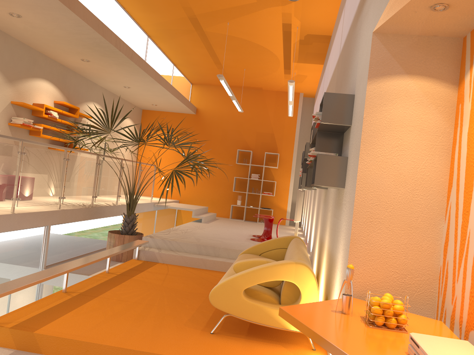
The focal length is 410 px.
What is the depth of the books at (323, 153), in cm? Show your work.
Edge pixels: (308, 154), (338, 153)
Real size ~ 26.8 cm
Apparent size = sqrt((338 - 308)**2 + (154 - 153)**2) = 30 px
Depth = focal length * real size / apparent size = 410 * 26.8 / 30 = 366.3 cm
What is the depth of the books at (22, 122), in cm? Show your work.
Edge pixels: (11, 119), (33, 122)
Real size ~ 36.0 cm
Apparent size = sqrt((33 - 11)**2 + (122 - 119)**2) = 22 px
Depth = focal length * real size / apparent size = 410 * 36.0 / 22 = 670.9 cm
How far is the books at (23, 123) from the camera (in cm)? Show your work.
Edge pixels: (11, 122), (32, 125)
Real size ~ 36.7 cm
Apparent size = sqrt((32 - 11)**2 + (125 - 122)**2) = 21 px
Depth = focal length * real size / apparent size = 410 * 36.7 / 21 = 716.5 cm
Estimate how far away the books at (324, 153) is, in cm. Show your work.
Edge pixels: (310, 152), (338, 155)
Real size ~ 24.6 cm
Apparent size = sqrt((338 - 310)**2 + (155 - 152)**2) = 28 px
Depth = focal length * real size / apparent size = 410 * 24.6 / 28 = 360.2 cm
